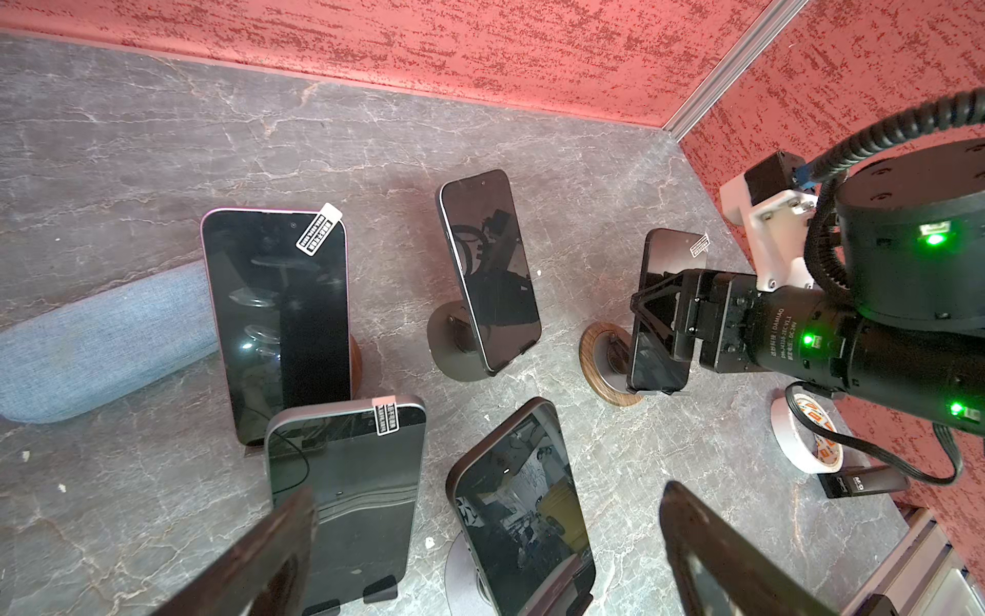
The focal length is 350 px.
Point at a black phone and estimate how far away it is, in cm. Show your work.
Position in the image: (477, 210)
Opposite edges: (468, 178), (517, 355)
Span in pixels = sqrt((517 - 468)^2 + (355 - 178)^2) = 184 px
True span: about 14.3 cm
Depth = focal length * true span / span in pixels = 350 * 14.3 / 184 = 27.2 cm
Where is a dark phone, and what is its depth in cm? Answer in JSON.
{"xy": [511, 493], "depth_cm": 17.9}
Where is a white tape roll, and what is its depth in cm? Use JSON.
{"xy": [819, 458], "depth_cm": 46.4}
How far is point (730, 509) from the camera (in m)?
0.385
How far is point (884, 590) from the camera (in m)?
0.414
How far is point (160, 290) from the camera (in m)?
0.244
